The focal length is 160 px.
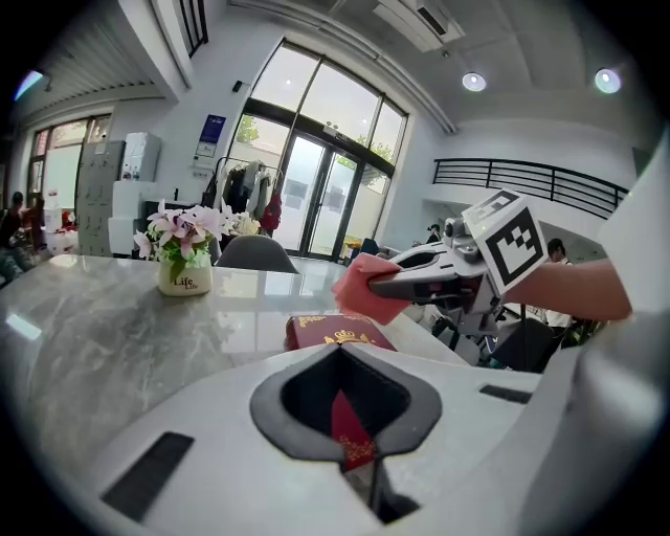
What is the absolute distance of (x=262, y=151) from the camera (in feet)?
7.554

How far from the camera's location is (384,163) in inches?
131.67

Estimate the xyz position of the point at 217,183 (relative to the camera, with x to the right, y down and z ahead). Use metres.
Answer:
(-1.770, -1.238, 1.877)

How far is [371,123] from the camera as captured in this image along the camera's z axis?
2.863 meters

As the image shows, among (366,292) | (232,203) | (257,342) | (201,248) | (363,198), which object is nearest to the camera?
(366,292)

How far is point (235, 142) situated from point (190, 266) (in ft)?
10.373

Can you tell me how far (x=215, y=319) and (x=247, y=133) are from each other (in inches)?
130.19

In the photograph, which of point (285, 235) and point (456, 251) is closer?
point (456, 251)

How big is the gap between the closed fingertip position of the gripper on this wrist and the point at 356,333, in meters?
0.164

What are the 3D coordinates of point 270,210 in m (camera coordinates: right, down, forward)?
(-1.021, -0.871, 2.302)

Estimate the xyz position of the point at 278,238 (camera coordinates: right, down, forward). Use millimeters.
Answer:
(-1124, -561, 3002)

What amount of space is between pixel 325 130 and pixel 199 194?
2542 millimetres

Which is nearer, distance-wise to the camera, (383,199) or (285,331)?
(285,331)

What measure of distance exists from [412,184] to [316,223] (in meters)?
2.674

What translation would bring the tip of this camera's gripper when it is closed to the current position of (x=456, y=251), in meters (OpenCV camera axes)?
(0.117, -0.069, 0.031)

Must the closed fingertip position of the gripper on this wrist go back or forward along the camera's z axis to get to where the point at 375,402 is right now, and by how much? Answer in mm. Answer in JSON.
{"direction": "back", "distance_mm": 42}

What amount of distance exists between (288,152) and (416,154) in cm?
314.1

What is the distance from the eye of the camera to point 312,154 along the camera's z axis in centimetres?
270.8

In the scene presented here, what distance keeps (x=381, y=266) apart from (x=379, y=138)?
4.358m

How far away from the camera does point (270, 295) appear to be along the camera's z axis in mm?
380

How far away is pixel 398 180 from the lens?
3357 mm

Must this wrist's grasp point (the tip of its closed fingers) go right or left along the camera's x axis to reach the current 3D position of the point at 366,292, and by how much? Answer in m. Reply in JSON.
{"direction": "right", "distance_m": 0.033}

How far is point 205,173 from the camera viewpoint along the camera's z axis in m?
1.795

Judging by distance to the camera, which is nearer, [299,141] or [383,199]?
[299,141]

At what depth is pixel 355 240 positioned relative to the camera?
12.323 feet

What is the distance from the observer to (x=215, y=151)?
5.691ft

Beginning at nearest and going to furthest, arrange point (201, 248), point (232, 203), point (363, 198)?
point (201, 248)
point (232, 203)
point (363, 198)
